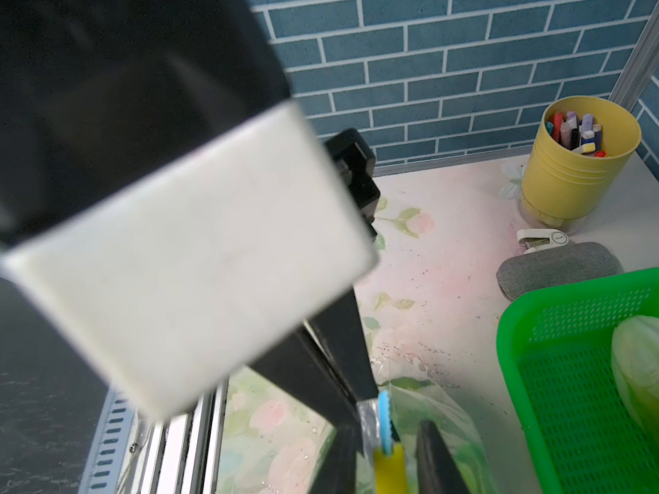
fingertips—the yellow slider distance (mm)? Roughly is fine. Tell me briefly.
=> 10 mm away.
